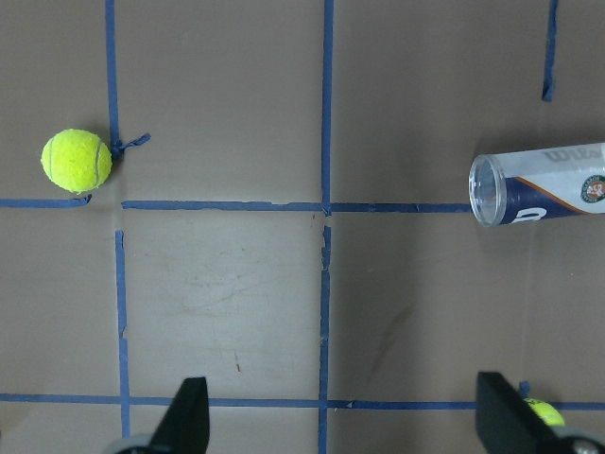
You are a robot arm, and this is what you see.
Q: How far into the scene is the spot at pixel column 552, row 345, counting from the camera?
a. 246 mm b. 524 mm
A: b. 524 mm
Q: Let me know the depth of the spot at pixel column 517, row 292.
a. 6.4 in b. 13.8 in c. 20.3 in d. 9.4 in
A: c. 20.3 in
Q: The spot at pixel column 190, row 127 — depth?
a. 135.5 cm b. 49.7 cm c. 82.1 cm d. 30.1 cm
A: b. 49.7 cm
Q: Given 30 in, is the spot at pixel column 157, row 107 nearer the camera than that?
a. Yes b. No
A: a. Yes
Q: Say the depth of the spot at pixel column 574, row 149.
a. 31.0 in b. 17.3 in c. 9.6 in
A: b. 17.3 in
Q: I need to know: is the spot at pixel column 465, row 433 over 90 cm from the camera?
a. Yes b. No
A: b. No
